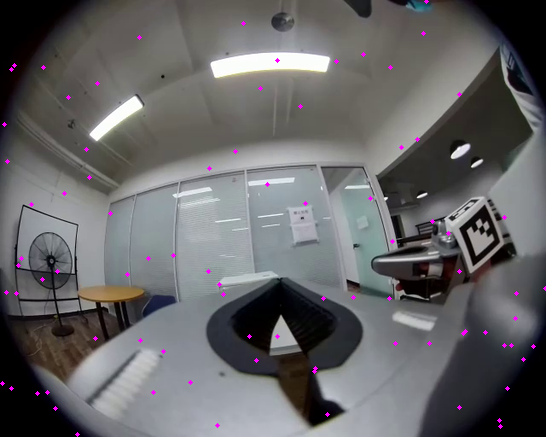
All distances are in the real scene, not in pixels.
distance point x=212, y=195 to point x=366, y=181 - 2.44m
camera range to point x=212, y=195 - 1.68m
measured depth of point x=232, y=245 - 1.51m
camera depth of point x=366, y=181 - 1.84m
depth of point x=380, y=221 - 1.63m
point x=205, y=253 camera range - 1.47m
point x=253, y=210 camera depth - 1.62m
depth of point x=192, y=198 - 1.67m
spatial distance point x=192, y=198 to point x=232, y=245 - 0.93m
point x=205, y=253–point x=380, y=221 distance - 2.54m
